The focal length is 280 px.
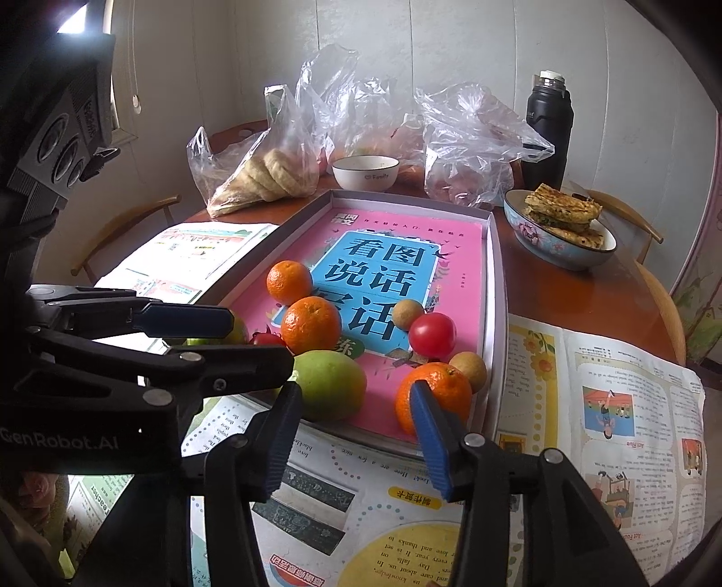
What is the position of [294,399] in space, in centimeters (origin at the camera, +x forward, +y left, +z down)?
(10.3, 2.5, 3.3)

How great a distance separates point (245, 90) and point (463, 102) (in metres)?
1.217

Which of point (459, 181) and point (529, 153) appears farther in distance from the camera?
point (459, 181)

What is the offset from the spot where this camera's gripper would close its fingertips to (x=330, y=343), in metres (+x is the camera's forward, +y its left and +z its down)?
(0.051, 0.019, -0.018)

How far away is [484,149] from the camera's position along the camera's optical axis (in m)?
0.305

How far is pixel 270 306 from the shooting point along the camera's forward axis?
9.26 inches

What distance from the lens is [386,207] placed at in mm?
352

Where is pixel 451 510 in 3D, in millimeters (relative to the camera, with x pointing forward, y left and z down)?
(120, -52, 108)

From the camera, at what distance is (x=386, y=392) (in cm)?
17.0

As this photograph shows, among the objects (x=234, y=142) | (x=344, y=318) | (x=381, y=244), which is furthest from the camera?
(x=234, y=142)

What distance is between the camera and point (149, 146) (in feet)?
2.263

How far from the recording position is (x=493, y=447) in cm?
7.0

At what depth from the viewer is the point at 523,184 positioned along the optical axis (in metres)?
0.449

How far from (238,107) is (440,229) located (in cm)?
135.9

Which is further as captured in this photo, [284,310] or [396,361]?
[284,310]

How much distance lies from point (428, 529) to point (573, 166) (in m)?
1.247

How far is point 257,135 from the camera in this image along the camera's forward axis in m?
0.344

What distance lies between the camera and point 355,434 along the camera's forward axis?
0.127m

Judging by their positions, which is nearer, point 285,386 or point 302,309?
point 285,386

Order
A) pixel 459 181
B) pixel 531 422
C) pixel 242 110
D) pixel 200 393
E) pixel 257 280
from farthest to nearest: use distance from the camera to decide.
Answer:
pixel 242 110
pixel 459 181
pixel 257 280
pixel 531 422
pixel 200 393

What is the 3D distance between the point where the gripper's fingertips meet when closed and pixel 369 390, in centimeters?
4.5

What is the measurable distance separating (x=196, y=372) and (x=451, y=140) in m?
0.424

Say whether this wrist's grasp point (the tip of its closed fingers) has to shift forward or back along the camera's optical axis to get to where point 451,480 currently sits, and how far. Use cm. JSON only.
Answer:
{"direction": "back", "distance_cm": 6.4}

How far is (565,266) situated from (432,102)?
1.035 feet

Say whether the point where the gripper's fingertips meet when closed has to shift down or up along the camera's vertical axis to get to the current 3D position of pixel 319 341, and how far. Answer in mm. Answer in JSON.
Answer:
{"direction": "up", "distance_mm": 20}

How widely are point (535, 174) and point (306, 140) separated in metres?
0.446

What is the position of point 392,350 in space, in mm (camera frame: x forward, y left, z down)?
(196, -24, 25)
